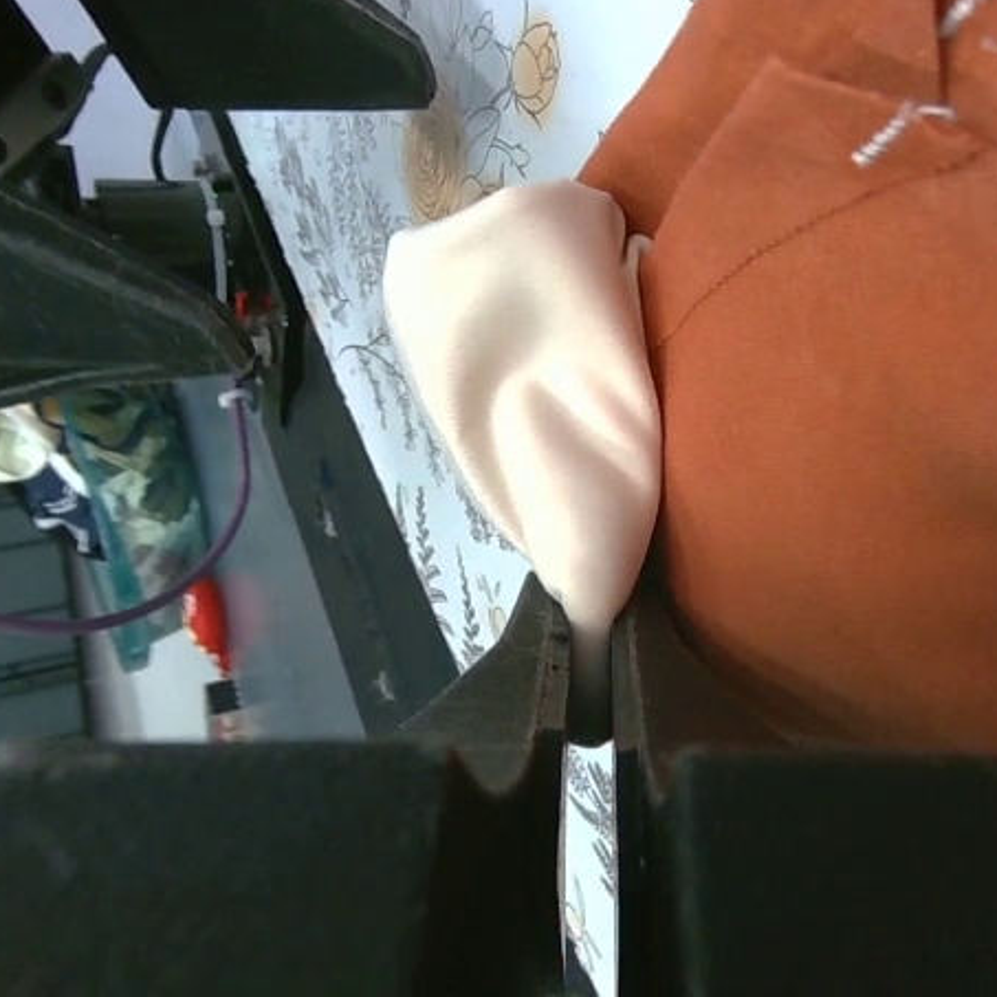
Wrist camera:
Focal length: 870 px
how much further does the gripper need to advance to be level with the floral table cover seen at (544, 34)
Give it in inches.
Something like 3.3 inches.

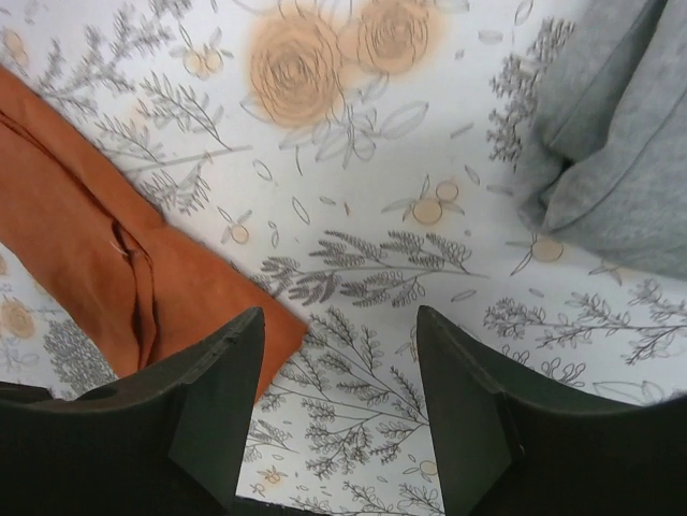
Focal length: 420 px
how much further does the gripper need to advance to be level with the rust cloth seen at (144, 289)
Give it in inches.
Something like 1.9 inches.

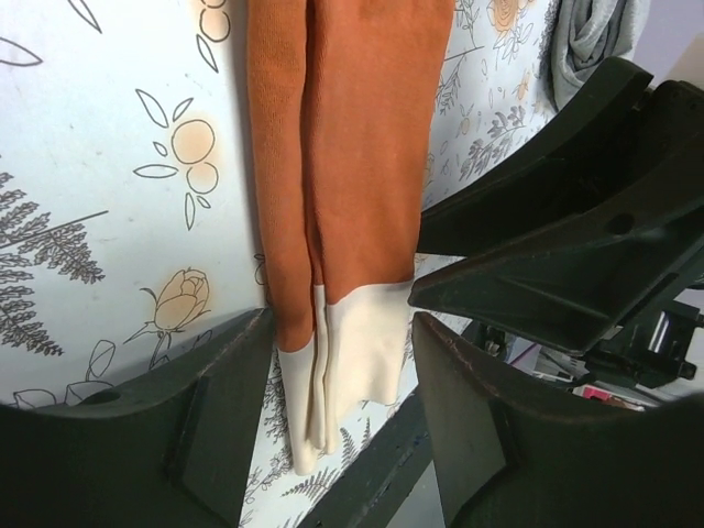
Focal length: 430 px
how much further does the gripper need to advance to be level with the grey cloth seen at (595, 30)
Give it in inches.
Something like 9.0 inches.

